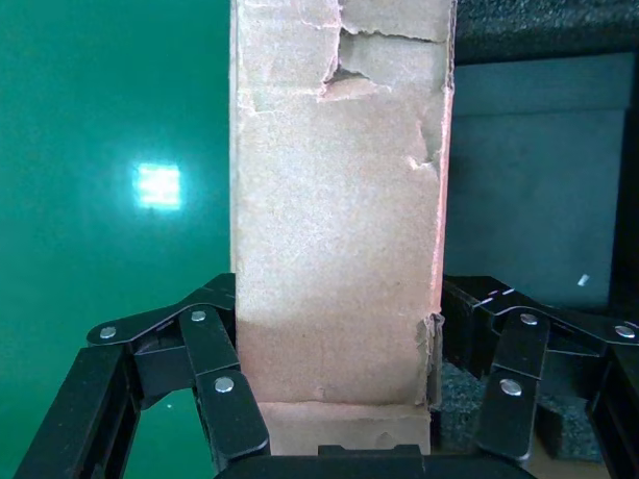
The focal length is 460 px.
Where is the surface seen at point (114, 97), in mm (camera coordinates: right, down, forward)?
(-193, -134, 421)

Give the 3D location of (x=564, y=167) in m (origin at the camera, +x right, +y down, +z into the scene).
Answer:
(0.207, -0.061, 0.386)

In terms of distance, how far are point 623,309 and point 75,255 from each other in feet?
1.71

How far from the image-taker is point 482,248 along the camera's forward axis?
0.41 m

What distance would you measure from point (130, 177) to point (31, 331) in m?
0.22

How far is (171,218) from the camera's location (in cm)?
43.1

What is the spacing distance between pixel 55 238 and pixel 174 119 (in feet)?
0.60

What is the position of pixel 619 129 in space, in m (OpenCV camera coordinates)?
(0.246, -0.090, 0.376)

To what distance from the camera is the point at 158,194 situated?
42.9cm

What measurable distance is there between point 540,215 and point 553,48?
0.443ft

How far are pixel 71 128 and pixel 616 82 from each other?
0.48 meters

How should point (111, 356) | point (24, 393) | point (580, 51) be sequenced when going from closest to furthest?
1. point (111, 356)
2. point (580, 51)
3. point (24, 393)

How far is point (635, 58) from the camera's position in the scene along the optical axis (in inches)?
14.21

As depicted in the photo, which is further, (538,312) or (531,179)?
(531,179)

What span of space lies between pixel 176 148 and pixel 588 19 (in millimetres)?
337

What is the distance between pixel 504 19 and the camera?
318 millimetres

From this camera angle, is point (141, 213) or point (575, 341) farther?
point (141, 213)

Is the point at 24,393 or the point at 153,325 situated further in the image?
the point at 24,393

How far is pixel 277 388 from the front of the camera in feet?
0.41

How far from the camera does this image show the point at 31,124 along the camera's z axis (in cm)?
44.2

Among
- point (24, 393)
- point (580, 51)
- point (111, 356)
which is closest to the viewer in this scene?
point (111, 356)

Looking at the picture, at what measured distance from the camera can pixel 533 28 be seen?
31.8 centimetres

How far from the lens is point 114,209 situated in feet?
1.45
